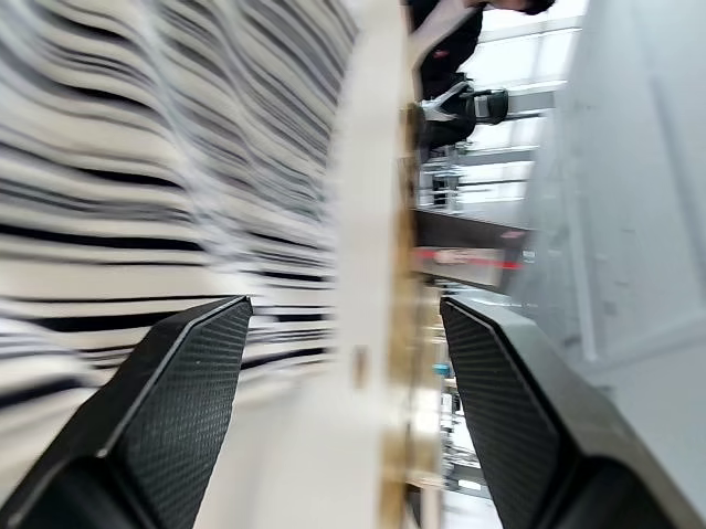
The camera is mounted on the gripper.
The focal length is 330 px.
Comparing how far pixel (234, 368) and pixel (177, 345) are from the camera, the nearer is pixel (177, 345).
Looking through the camera, pixel (508, 264) is about 0.724 m away.
Pixel (218, 316) sits 0.078 m from the camera.
The distance between the lens and pixel (196, 457) is 0.069 m.
Pixel (196, 457) and pixel (494, 342) are 0.067 m apart.
The range from the camera to pixel (171, 384) is 0.060 m.
